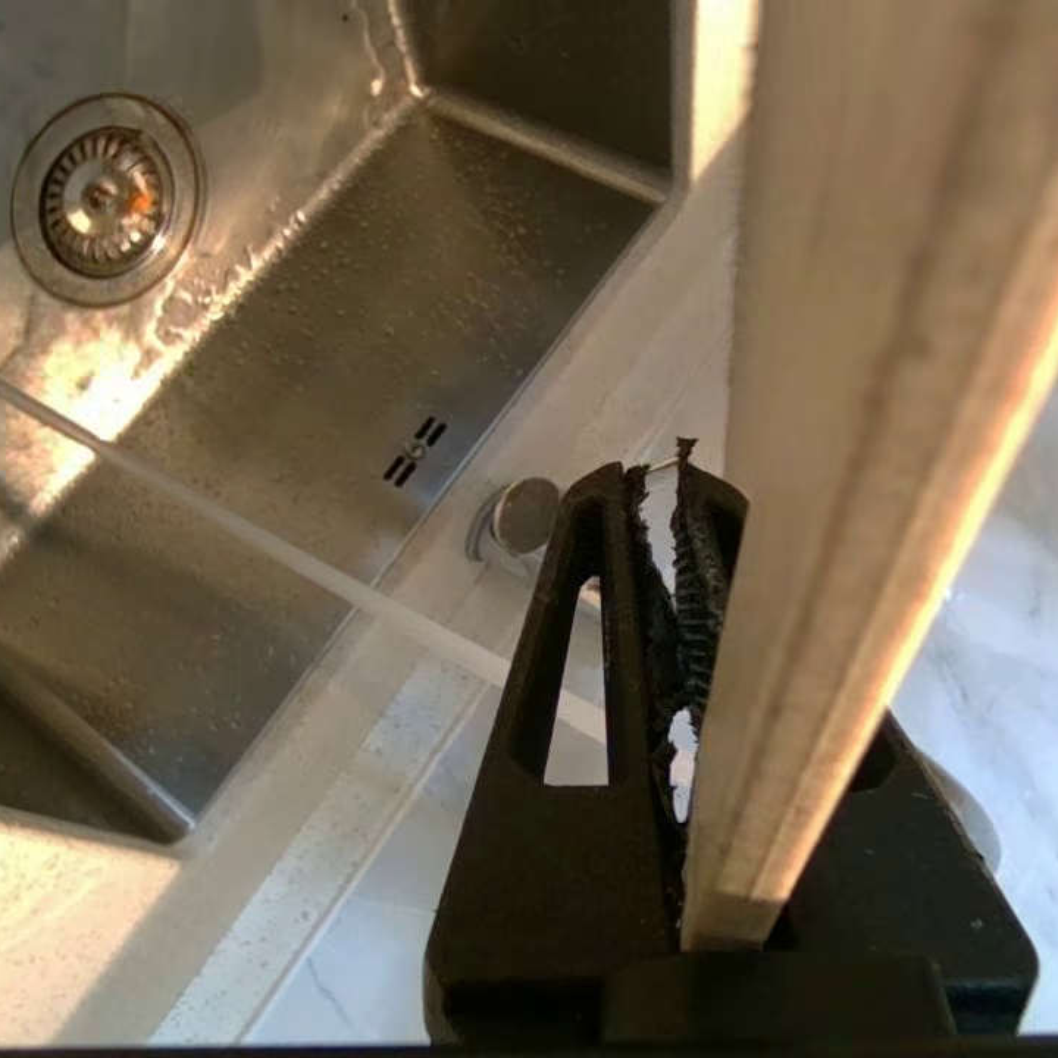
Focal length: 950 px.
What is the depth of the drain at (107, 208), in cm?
50.7
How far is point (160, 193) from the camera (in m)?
0.536
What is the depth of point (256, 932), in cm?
54.6
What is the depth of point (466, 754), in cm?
58.2
